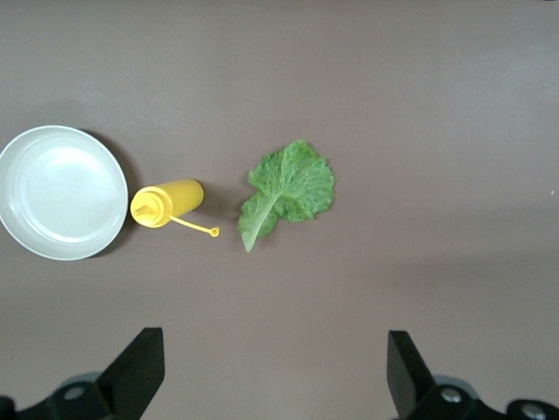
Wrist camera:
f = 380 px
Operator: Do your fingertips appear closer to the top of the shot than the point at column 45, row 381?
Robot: Yep.
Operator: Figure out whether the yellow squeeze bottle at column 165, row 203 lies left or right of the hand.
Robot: Left.
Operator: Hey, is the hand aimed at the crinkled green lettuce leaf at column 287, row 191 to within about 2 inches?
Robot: Yep.
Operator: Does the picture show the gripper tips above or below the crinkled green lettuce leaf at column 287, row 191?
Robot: Below.
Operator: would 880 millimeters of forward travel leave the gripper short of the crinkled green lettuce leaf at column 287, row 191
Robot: Nope.
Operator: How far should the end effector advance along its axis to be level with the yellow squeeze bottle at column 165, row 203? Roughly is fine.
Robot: 28 centimeters.
